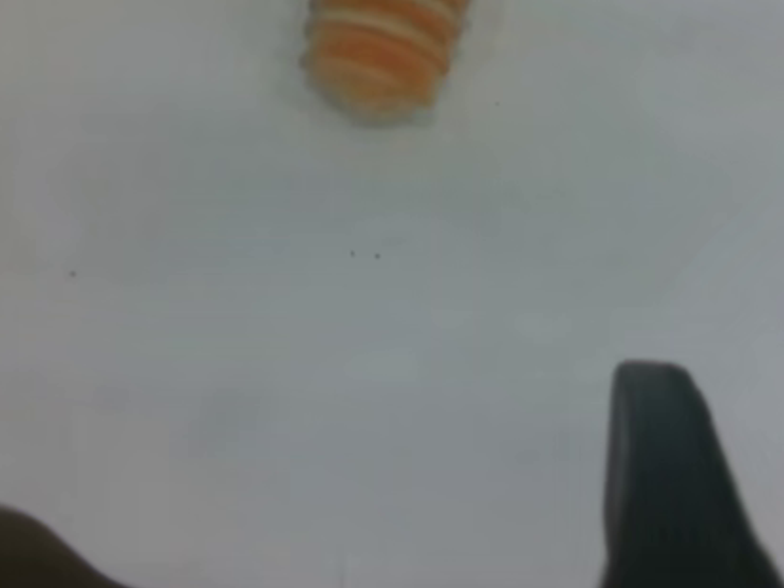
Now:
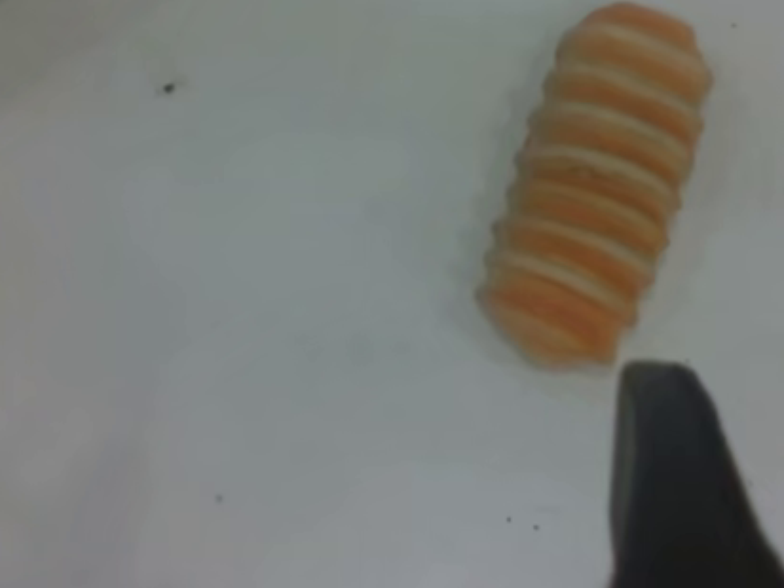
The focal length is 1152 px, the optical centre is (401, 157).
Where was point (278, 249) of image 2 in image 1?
[106, 56]
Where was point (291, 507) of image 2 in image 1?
[144, 275]
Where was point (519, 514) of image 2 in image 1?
[361, 252]
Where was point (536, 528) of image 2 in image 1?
[377, 261]
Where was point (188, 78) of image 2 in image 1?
out of view
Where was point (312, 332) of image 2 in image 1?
[148, 124]
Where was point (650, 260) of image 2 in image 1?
[455, 13]
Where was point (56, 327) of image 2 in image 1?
out of view
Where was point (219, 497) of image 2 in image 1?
[71, 277]
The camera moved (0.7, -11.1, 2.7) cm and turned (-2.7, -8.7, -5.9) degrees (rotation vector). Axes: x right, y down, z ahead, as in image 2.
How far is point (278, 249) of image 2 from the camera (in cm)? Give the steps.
Match in image 1: (106, 56)
Lens distortion: small
With the camera's turn undone = (106, 56) rotated by (2.7, 8.7, 5.9) degrees = (300, -16)
Parallax in y = -16 - 249 = -265 px
Pixels from centre = -16 - 157 = -173 px
Depth = (focal length * move down - pixels from centre * move ahead) / parallax = (1152 * (-11.1) - (-173) * 2.7) / (-265) = (-12787.2 - (-467.1)) / (-265) = -12320.1 / (-265) = 46.5 cm
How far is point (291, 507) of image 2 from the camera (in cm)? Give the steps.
Match in image 1: (144, 275)
Lens distortion: small
With the camera's turn undone = (144, 275) rotated by (2.7, 8.7, 5.9) degrees = (316, 201)
Parallax in y = 201 - 507 = -306 px
Pixels from centre = 201 - 157 = 44 px
Depth = (focal length * move down - pixels from centre * move ahead) / parallax = (1152 * (-11.1) - 44 * 2.7) / (-306) = (-12787.2 - 118.8) / (-306) = -12906 / (-306) = 42.2 cm
